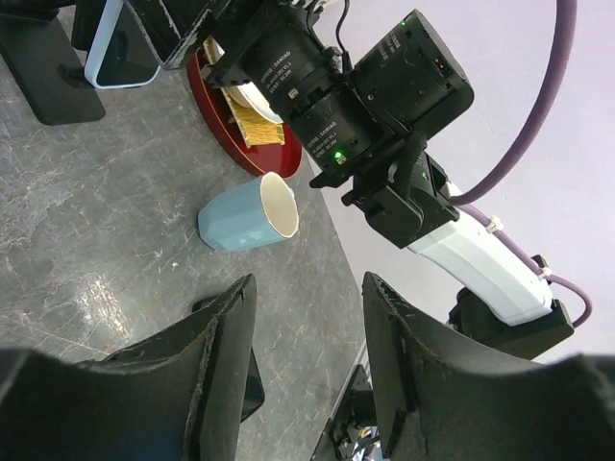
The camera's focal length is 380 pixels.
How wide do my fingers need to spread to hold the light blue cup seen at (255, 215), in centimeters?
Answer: Approx. 7.6cm
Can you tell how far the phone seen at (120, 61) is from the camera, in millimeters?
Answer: Approx. 310mm
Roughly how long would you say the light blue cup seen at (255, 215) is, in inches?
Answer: Approx. 4.9in
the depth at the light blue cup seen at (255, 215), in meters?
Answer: Approx. 0.426m
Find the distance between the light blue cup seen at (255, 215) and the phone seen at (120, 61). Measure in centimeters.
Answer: Approx. 19.4cm
